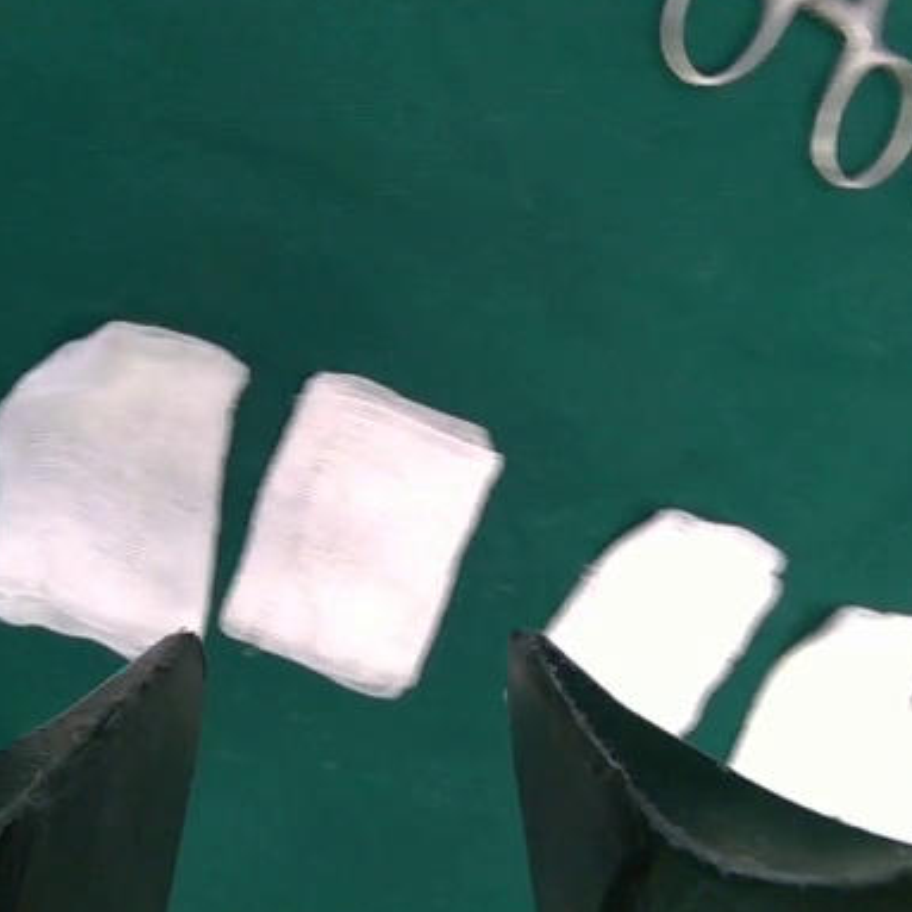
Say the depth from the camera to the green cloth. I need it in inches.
7.3

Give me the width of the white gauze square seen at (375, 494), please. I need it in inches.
1.9

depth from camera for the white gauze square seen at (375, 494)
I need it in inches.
8.2

